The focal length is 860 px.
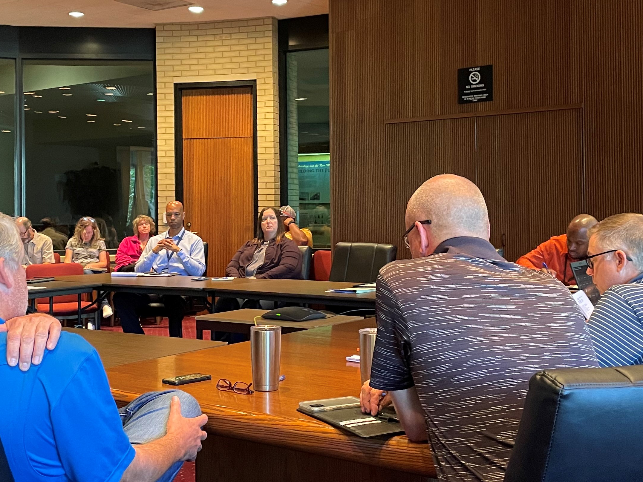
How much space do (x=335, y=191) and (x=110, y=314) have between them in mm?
2867

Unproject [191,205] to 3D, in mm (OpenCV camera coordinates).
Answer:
(-1722, -476, 11288)

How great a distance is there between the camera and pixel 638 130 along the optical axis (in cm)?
766

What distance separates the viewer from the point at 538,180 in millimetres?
8207

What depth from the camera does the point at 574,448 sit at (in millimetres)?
1301

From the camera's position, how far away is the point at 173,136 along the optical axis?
444 inches

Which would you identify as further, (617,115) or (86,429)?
(617,115)

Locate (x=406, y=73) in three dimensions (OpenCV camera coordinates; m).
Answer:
(0.88, -1.74, 8.98)

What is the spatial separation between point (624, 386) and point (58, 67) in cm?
1101

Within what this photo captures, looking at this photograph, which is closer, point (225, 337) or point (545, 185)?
point (225, 337)

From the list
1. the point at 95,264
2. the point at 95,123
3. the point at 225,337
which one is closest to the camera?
the point at 225,337

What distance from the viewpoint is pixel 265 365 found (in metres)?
2.43

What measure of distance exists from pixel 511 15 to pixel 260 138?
3.86 meters

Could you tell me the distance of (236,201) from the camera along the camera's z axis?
11.1 metres

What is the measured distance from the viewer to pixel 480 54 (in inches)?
335

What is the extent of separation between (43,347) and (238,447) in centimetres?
118

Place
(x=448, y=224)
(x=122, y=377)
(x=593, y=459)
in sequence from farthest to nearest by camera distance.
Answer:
(x=122, y=377)
(x=448, y=224)
(x=593, y=459)

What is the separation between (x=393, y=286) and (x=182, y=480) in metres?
2.50

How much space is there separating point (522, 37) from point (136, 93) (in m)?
5.48

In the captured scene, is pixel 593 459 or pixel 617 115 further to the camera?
pixel 617 115

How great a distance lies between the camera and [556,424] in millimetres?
1290

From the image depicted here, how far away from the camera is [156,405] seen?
2.14 metres

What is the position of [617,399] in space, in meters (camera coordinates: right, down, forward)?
(0.43, 0.23, 1.30)
